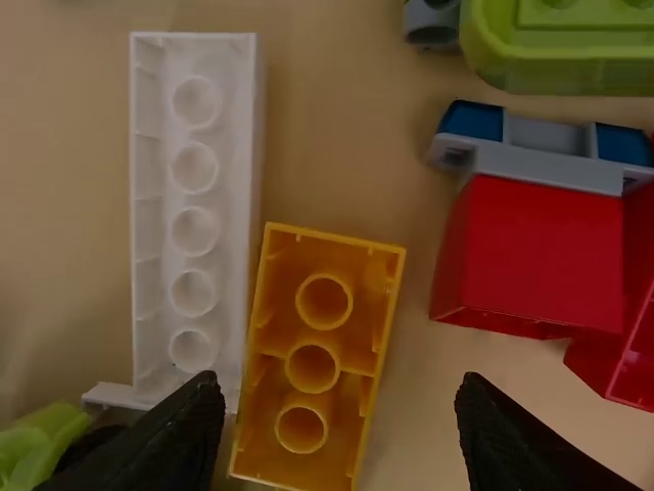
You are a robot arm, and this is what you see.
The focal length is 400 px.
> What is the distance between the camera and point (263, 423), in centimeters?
10.2
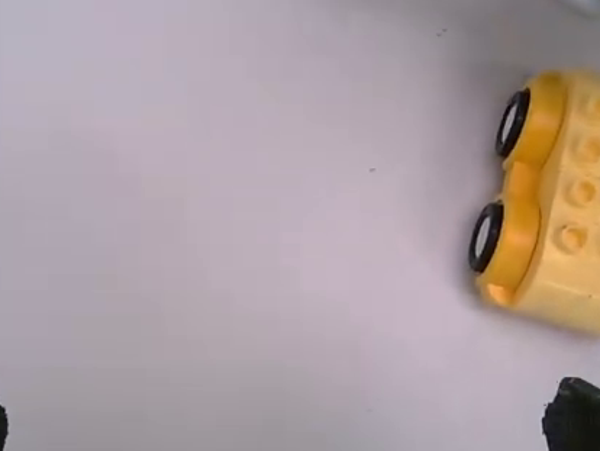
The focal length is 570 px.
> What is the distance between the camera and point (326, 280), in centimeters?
22.9
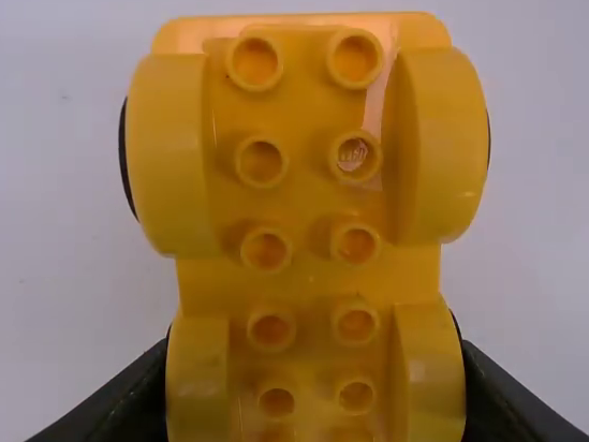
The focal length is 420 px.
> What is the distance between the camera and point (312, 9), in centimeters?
16.2
